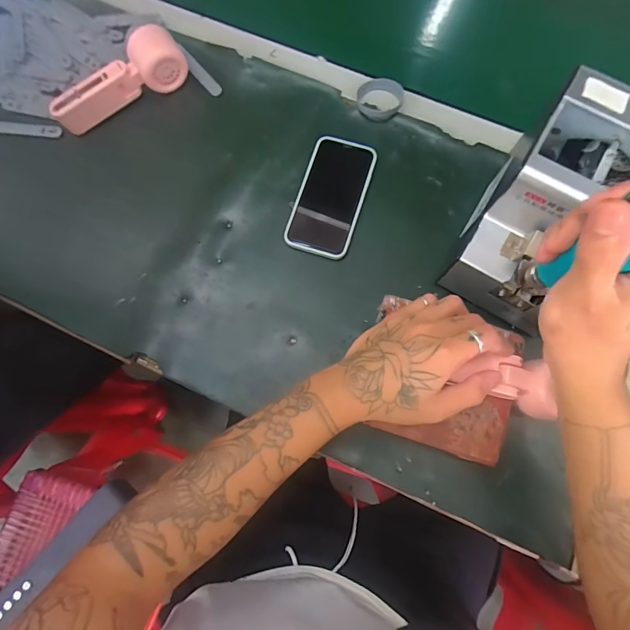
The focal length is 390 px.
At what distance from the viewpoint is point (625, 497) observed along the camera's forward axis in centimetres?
26.3

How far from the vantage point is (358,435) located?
1.352 ft

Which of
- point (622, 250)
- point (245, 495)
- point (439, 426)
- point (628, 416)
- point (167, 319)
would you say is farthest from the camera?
point (167, 319)

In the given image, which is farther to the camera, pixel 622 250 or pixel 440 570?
pixel 440 570

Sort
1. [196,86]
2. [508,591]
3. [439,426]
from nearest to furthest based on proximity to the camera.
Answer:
1. [439,426]
2. [196,86]
3. [508,591]

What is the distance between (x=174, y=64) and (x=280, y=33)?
34.88 inches

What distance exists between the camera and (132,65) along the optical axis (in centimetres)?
45.9

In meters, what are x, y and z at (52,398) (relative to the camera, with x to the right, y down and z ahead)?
(-0.443, 0.141, 0.658)

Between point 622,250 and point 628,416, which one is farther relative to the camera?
point 628,416

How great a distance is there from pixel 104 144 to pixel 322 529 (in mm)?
585

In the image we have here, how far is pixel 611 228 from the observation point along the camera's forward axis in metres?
0.204

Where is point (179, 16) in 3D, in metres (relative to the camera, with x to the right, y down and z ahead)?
(-0.176, -0.389, 0.509)

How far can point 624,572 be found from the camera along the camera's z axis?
0.264 metres

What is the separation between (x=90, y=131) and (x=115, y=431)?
0.713 meters

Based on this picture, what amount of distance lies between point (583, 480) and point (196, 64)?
59.8cm

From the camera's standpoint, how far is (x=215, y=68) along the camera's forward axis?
0.498m

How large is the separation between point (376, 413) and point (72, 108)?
47.7cm

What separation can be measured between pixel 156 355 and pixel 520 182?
0.383m

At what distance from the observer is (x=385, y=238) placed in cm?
45.6

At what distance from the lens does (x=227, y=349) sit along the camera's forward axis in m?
0.425

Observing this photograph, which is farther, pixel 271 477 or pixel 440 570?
pixel 440 570

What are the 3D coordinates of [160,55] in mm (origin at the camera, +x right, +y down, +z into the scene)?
(-181, -305, 459)

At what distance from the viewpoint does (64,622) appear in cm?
25.6
